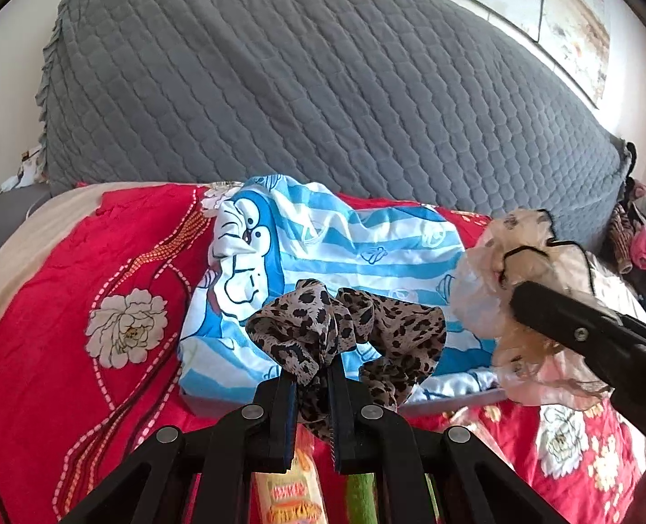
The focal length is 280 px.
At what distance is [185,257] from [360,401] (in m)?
0.274

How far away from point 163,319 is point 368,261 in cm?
24.1

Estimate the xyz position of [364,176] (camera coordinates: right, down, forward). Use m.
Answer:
(0.086, -0.180, 0.565)

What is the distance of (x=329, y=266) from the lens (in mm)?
338

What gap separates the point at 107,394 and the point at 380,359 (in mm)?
209

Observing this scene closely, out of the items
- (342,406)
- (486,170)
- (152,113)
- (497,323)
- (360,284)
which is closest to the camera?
(342,406)

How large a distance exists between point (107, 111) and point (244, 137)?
31.1cm

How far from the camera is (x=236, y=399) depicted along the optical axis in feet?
0.501

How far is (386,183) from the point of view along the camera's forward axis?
581mm

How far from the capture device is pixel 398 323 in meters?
0.124

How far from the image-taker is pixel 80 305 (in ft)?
0.650

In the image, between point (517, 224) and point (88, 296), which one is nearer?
point (517, 224)

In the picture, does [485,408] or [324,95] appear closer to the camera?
[485,408]

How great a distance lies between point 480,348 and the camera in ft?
0.795

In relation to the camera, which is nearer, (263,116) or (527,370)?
(527,370)

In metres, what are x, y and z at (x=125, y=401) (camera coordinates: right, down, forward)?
(-0.154, 0.105, 0.157)

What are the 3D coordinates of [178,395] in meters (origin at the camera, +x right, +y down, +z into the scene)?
(-0.113, 0.103, 0.180)

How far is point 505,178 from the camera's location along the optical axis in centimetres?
61.6

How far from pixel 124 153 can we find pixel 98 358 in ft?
1.506

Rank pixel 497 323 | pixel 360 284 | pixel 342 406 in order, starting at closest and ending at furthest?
pixel 342 406 → pixel 497 323 → pixel 360 284

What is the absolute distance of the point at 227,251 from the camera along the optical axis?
0.797 ft

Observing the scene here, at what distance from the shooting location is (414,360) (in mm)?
124

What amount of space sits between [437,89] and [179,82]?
523mm
